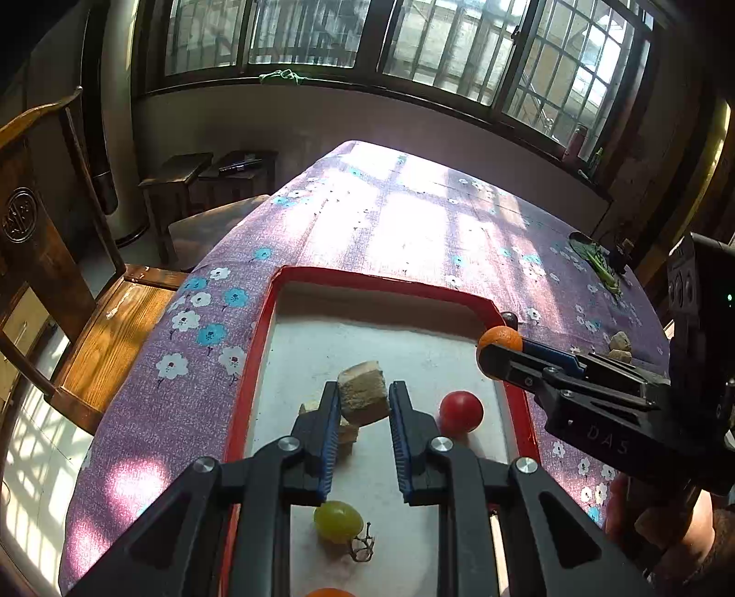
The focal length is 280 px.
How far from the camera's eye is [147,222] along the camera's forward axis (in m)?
1.333

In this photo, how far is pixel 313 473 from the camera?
0.233 ft

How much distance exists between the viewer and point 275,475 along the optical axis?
65mm

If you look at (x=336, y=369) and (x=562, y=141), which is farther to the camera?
(x=562, y=141)

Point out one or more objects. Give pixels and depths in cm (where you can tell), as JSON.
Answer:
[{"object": "tan cube-shaped chunk", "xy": [362, 397], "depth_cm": 10.9}, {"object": "wooden chair", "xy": [69, 294]}, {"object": "green grape", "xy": [338, 521], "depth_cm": 12.1}, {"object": "red-rimmed white tray", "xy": [377, 280], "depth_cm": 24.1}, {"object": "red tomato", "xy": [460, 412], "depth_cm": 17.5}, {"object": "green leaf", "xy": [597, 262], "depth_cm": 45.2}]

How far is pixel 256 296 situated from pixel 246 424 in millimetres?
112

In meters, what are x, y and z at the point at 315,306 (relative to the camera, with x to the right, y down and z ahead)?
(-0.041, -0.008, 0.239)

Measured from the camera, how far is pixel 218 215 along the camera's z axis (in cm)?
74.3

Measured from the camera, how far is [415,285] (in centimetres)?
24.5

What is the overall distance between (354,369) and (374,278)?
0.137 meters

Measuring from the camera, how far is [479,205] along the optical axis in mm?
479

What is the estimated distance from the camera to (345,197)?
37.6cm

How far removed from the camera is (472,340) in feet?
0.830

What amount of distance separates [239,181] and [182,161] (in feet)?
1.433

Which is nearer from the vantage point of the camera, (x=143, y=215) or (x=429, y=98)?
(x=429, y=98)

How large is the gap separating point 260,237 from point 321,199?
0.118 m

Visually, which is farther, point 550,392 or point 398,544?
point 398,544

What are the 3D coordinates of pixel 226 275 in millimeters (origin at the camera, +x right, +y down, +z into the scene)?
(-126, -38, 237)
